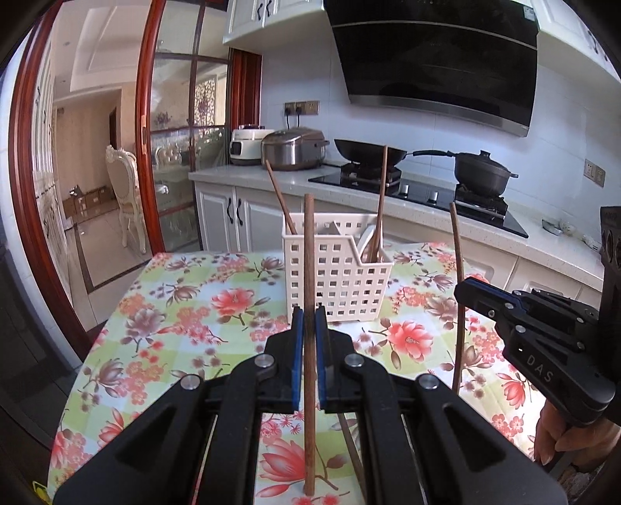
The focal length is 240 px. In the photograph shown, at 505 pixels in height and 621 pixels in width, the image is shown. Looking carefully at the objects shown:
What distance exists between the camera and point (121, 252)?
1.984 metres

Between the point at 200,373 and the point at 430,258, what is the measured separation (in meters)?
0.560

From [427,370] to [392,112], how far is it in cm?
120.0

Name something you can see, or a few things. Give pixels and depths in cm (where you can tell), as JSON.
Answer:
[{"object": "floral tablecloth", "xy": [186, 307], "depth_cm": 36.7}, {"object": "lidded black pot", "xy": [483, 173], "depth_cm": 62.0}, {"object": "white perforated basket", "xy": [338, 280], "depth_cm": 31.4}, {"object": "wok", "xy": [369, 152], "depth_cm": 81.7}, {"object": "brown wooden chopstick", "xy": [309, 253]}, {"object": "white counter", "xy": [252, 179], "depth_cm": 93.1}]

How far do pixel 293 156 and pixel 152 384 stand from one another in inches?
41.96

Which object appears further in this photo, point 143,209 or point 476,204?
point 143,209

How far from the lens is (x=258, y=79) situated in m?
1.337

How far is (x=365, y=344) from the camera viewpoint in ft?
1.046

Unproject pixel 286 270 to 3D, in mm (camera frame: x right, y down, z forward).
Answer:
(-29, 19, 300)

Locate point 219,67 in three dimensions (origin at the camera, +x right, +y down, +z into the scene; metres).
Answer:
(-0.612, -1.281, 1.171)

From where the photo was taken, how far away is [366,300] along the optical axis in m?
0.342

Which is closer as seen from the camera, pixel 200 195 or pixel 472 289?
pixel 472 289

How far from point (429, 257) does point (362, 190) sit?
1.063 ft

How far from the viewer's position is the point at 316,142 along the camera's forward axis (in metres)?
1.110

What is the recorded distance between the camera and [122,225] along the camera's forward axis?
6.713 feet

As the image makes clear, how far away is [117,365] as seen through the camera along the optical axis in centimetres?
23.5

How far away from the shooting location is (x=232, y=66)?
121.6cm
